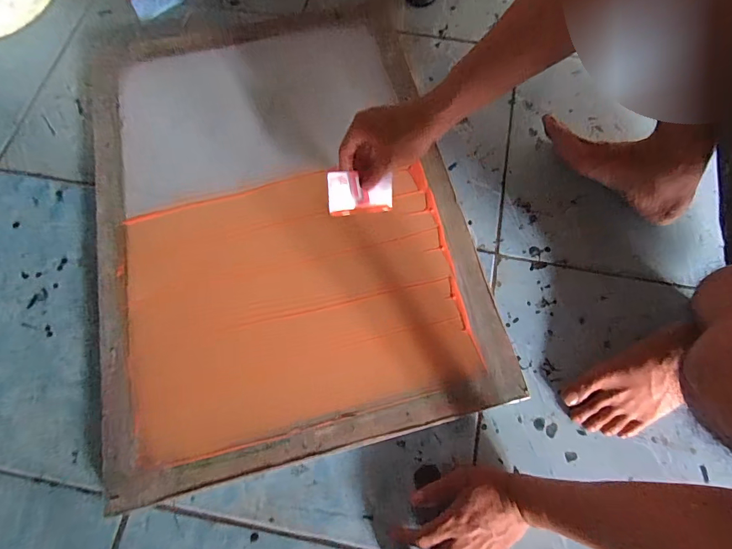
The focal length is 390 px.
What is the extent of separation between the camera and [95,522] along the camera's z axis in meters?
0.48

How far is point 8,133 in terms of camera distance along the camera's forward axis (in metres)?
0.69

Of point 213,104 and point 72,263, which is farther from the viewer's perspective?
point 213,104

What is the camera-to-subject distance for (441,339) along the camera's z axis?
0.52m

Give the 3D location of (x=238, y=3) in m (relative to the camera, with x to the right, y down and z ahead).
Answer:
(-0.237, -0.512, 0.756)

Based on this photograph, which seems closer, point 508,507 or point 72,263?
point 508,507

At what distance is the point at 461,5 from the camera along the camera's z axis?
29.98 inches

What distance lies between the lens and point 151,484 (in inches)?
18.56

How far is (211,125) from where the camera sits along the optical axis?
0.67 m

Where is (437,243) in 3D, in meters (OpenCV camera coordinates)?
(0.103, -0.044, 0.554)

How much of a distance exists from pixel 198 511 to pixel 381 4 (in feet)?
2.81

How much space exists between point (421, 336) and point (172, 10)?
75.7cm

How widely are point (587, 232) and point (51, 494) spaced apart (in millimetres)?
787

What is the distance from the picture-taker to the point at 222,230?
0.58 meters

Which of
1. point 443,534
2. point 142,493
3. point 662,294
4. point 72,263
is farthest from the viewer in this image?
point 72,263

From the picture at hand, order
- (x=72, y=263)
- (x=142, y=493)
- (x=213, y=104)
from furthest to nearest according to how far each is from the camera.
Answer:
(x=213, y=104)
(x=72, y=263)
(x=142, y=493)

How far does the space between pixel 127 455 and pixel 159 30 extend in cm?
71.8

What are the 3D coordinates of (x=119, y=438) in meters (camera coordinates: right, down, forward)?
(-0.295, 0.197, 0.490)

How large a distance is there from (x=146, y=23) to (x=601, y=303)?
91.9 centimetres

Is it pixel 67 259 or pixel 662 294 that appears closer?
pixel 662 294

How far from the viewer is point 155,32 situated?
0.74 meters

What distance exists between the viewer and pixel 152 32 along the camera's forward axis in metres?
0.74

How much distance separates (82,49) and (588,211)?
0.93m
